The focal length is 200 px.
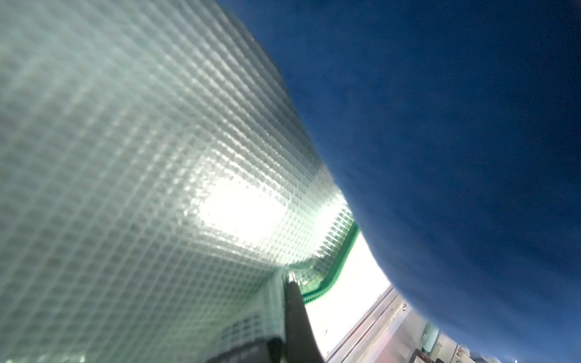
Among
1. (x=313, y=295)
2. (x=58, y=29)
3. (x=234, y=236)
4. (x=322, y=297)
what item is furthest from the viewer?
(x=322, y=297)

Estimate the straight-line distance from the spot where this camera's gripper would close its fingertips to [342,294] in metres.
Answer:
0.07

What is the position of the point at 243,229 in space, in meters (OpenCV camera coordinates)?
(-0.017, 0.018, 0.077)

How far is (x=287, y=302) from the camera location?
0.08m

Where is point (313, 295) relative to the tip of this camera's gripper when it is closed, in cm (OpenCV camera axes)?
(1.4, 0.8, 1.4)

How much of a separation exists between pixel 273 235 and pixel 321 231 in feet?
0.10

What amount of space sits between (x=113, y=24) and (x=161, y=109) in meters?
0.02

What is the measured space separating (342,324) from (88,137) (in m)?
0.19

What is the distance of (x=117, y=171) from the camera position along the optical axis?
4.9 centimetres

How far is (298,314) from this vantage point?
7.3cm

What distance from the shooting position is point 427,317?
0.286ft

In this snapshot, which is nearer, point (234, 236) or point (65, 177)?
point (65, 177)

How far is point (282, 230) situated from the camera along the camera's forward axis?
91 mm

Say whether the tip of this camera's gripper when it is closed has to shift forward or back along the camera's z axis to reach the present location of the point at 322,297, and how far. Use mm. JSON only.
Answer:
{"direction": "forward", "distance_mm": 36}

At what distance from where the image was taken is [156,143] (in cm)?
5.1

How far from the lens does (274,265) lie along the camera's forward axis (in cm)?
9.4

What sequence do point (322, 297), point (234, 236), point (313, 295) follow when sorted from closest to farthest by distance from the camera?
point (234, 236), point (313, 295), point (322, 297)

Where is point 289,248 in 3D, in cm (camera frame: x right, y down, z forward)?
(0.1, 3.1, 9.7)

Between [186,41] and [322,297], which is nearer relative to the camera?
[186,41]

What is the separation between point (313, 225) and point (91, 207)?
0.08 metres

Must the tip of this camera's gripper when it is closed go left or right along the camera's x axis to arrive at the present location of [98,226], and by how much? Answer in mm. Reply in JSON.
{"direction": "left", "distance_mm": 46}

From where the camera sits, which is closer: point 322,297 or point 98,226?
point 98,226

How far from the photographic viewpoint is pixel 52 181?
43 millimetres

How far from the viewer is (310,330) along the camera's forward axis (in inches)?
2.63

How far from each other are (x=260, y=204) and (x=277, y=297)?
1.43 inches

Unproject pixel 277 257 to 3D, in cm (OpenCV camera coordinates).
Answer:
(-0.4, 3.4, 9.4)
